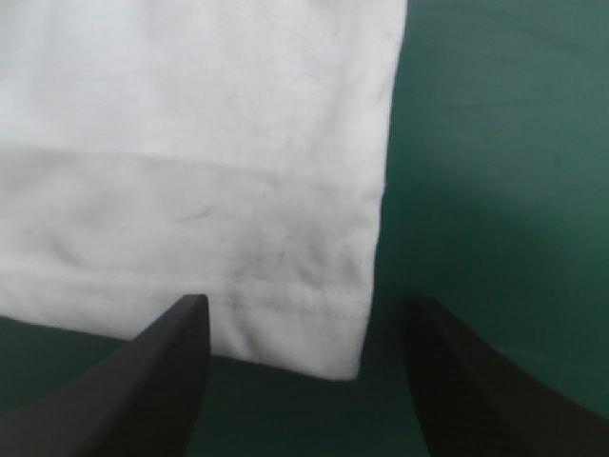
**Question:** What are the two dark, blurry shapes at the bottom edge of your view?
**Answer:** My gripper's fingers

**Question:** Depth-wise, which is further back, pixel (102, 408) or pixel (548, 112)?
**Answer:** It would be pixel (548, 112).

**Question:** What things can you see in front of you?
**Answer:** I can see a piece of white fabric with a stitched hem on a dark green surface, and the two dark fingers of my gripper.

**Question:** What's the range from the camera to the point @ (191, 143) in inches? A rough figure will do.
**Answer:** I'd say 5 in.

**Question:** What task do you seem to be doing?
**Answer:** Handling a piece of cloth, possibly folding it

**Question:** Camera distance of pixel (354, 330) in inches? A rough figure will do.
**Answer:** I'd say 5 in.

